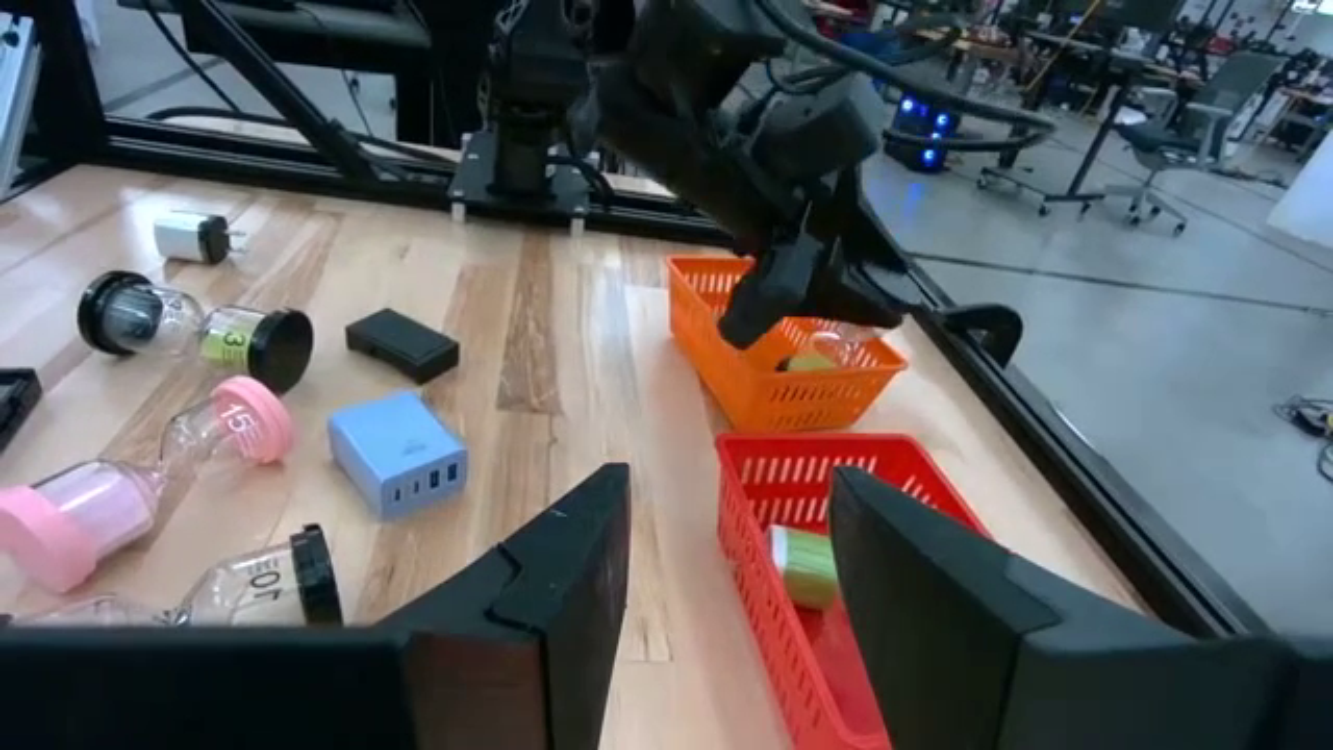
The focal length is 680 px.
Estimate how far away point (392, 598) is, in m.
0.28
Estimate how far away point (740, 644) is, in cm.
29.7
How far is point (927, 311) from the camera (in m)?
0.60
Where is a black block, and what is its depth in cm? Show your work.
Position in the image: (400, 344)
Opposite edges: (356, 321), (450, 368)
Span in pixels = √((450 - 356)² + (368 - 321)²) = 105 px
Actual span ≈ 6.6 cm
Distance from the camera = focal length · actual span / span in pixels = 680 · 6.6 / 105 = 42.7 cm
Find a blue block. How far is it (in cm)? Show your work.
Position in the image: (400, 457)
Opposite edges: (344, 472), (451, 430)
Span in pixels = √((451 - 344)² + (472 - 430)²) = 115 px
Actual span ≈ 5.3 cm
Distance from the camera = focal length · actual span / span in pixels = 680 · 5.3 / 115 = 31.3 cm
